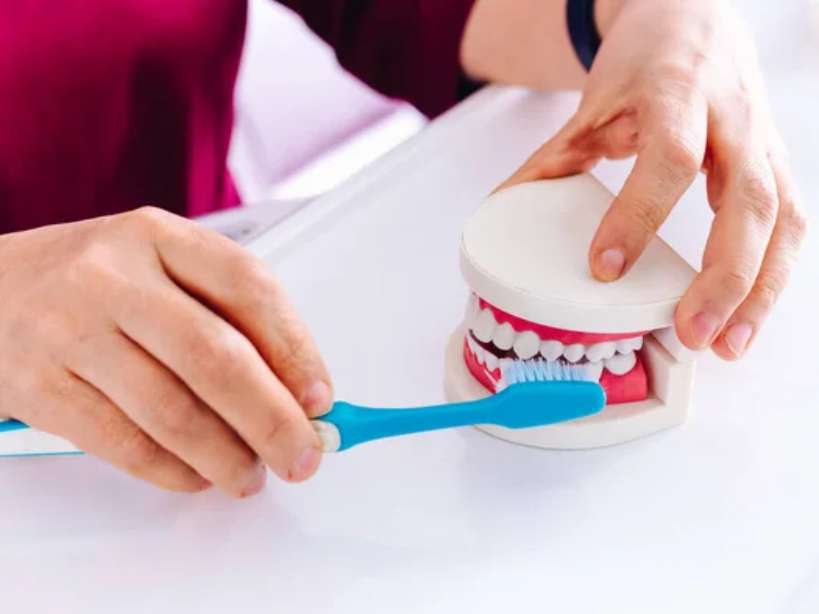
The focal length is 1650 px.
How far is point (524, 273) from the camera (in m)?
0.53
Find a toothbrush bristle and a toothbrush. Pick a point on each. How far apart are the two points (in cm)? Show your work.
Toothbrush bristle: pixel (540, 371), depth ≈ 53.6 cm
Toothbrush: pixel (501, 407), depth ≈ 51.9 cm
Difference across the image ≈ 1.7 cm
Depth difference = 53.6 - 51.9 = 1.7 cm
Distance = sqrt(difference across the image^2 + depth difference^2) = sqrt(1.7^2 + 1.7^2) = 2.4 cm
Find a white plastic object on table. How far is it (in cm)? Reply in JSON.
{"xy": [573, 303], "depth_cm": 51.8}
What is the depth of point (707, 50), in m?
0.61
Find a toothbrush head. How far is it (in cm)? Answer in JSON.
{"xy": [546, 393], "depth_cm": 51.7}
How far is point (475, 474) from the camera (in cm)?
53.6
